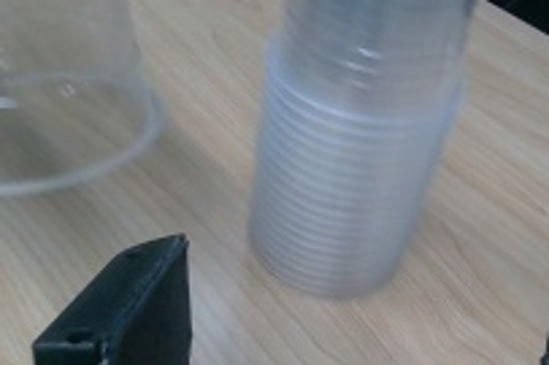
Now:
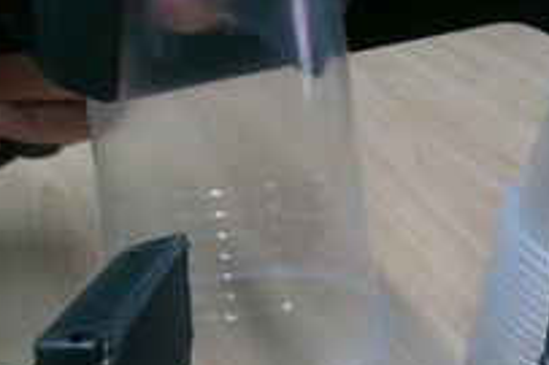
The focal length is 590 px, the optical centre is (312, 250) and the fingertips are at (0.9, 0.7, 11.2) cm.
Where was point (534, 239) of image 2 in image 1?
[296, 86]
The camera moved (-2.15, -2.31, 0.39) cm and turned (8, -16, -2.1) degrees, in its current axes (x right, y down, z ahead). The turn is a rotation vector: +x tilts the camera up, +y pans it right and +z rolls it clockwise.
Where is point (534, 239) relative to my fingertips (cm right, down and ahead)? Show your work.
Same point in image 1: (296, 86)
Lens distortion: small
Without the rotation = (296, 86) rotated by (-8, 16, 2.1) degrees = (467, 171)
Parallax in y = 171 - 239 = -68 px
Pixels from centre = 171 - 250 = -79 px
Depth = (focal length * move down - pixels from centre * move ahead) / parallax = (590 * (-2.31) - (-79) * 0.39) / (-68) = (-1362.9 - (-30.81)) / (-68) = -1332.09 / (-68) = 19.6 cm
Right of the camera = (x - centre x) * depth / focal length = (534 - 312) * 19.6 / 590 = 7.4 cm
Down from the camera = (y - centre y) * depth / focal length = (239 - 250) * 19.6 / 590 = -0.4 cm
Offset = (right, down, depth) - fingertips = (7.4, -0.4, 19.6) - (0.9, 0.7, 11.2) = (6.5, -1.1, 8.4) cm
Is that point where the fingertips would close? no
